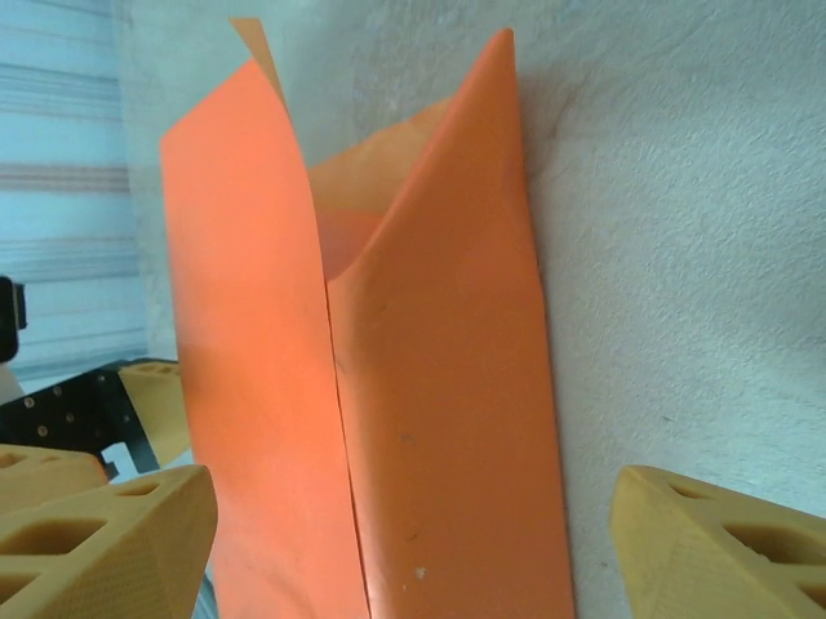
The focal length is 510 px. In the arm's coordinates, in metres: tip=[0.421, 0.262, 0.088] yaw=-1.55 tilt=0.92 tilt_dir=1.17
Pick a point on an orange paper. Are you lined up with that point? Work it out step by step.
Orange paper: at (359, 303)
Spot straight below the gripper: (622, 405)
Error right in the picture ≈ -0.027 m
Error up in the picture ≈ 0.032 m
Picture right, in the arm's axes = (cos(yaw), sin(yaw)) = (cos(-1.55), sin(-1.55)) = (0.021, -1.000)
Picture up, in the arm's axes = (-sin(yaw), cos(yaw)) = (1.000, 0.021)
Move = error right × picture right + error up × picture up = -0.027 × (0.021, -1.000) + 0.032 × (1.000, 0.021) = (0.031, 0.028) m
Goal = tip + move = (0.421, 0.262) + (0.031, 0.028) = (0.452, 0.290) m
Length of the move = √(0.031² + 0.028²) = 0.042 m
Lined up (within 0.02 m)? 0.042 ≥ 0.02, so no
